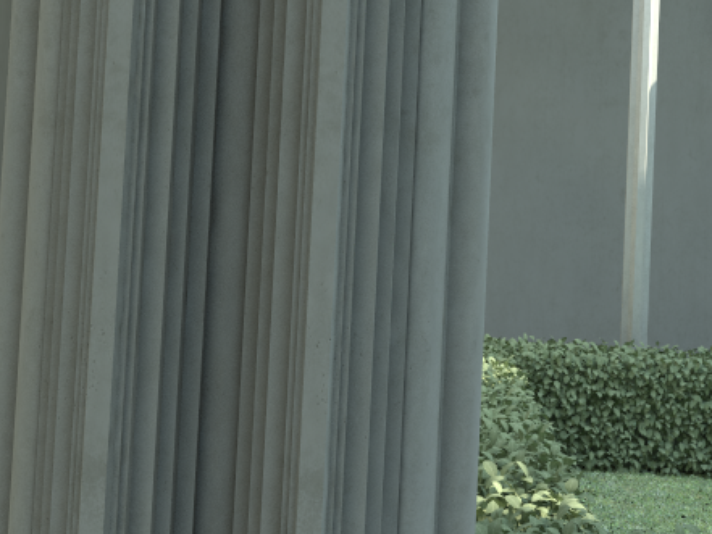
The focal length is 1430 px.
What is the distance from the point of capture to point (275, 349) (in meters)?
2.79

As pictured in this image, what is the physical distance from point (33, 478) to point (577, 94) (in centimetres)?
1312

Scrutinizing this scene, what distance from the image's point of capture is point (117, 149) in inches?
107

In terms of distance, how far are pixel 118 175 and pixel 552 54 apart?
520 inches

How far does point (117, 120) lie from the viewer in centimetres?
272

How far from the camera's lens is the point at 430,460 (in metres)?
2.92

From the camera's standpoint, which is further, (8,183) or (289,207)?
(8,183)

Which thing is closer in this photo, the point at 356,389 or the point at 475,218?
the point at 356,389

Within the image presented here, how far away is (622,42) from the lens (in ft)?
50.7

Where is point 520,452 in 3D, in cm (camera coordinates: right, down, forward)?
(58, 65, 515)

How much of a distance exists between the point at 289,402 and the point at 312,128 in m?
0.52

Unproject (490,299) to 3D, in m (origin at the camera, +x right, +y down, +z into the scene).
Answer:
(1.44, 0.34, 15.60)

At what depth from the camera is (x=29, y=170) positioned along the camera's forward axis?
9.92 feet

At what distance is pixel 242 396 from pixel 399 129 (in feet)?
2.03

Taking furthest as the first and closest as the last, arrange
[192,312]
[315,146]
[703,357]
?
[703,357]
[192,312]
[315,146]

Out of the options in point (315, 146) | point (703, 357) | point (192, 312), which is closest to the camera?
point (315, 146)

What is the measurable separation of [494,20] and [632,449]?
7.91 m

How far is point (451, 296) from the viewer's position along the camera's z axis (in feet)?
9.77

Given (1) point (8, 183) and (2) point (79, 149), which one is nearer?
(2) point (79, 149)

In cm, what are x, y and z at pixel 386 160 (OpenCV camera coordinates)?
(6, -21, 281)

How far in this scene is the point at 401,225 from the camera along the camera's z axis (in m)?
2.86

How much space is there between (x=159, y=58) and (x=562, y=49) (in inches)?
516

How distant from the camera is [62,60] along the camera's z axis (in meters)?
2.89
